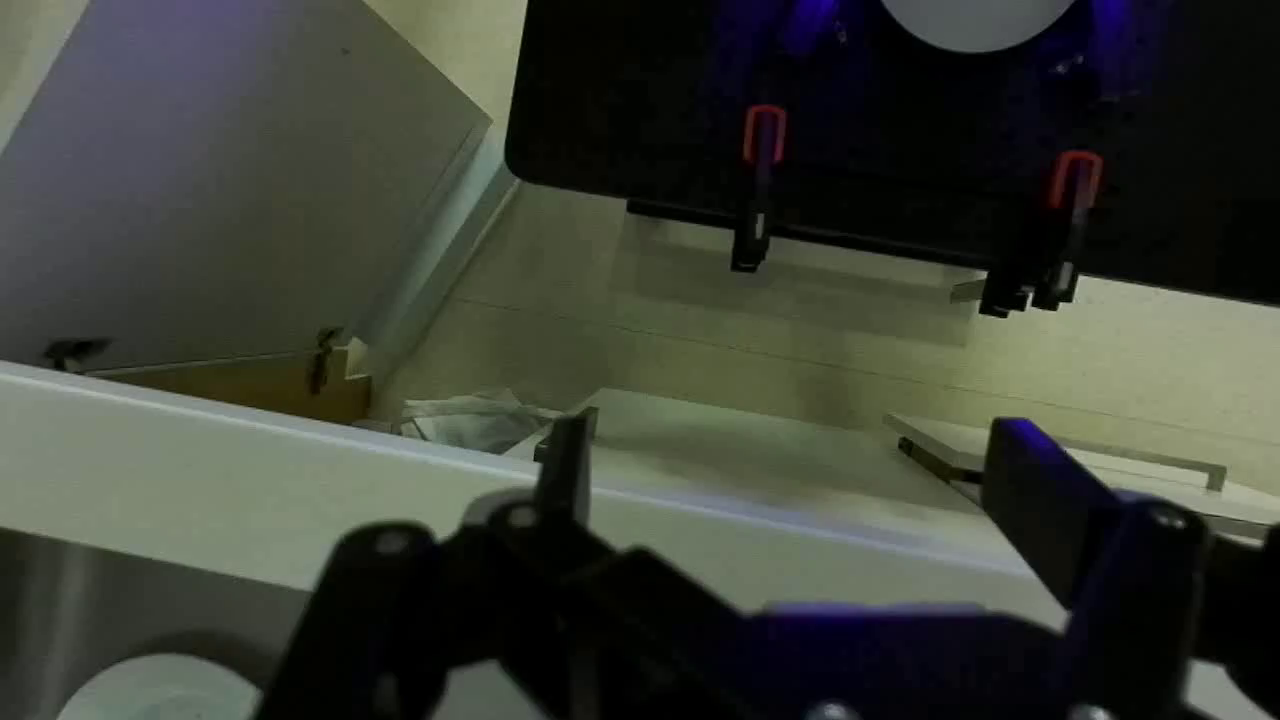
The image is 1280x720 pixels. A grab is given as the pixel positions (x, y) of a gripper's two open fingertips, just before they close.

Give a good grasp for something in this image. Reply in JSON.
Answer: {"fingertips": [[726, 184], [784, 189]]}

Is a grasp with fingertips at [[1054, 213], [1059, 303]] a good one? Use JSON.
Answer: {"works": false, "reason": "too_narrow"}

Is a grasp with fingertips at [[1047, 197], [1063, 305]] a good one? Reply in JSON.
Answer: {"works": false, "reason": "finger_hits_object"}

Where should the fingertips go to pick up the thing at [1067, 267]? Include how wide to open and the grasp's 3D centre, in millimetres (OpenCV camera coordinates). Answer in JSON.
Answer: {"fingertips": [[1030, 224], [1088, 236]], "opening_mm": 41, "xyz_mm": [291, -93, 515]}

